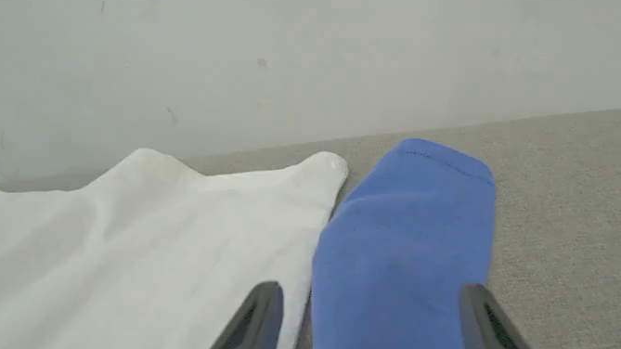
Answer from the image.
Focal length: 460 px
Which one is closer up, point (535, 318) or point (92, 269)?
point (535, 318)

Is the wall seen at (338, 16) nearer than 9 inches to the camera or not? Write 1 for yes and 0 for no.
0

Estimate the true distance between the wall seen at (338, 16) and point (99, 96). I need it in inches. Leave out the unit.
12.2

Which lies at the greater depth: point (248, 185) or point (380, 166)?
point (248, 185)

I need the depth offset of point (99, 96) relative to point (303, 296), please. I need it in inches. Leave out the unit.
15.1

Give the depth of point (599, 252) relative to the camera. I need it in inches. Leave out the unit.
8.8

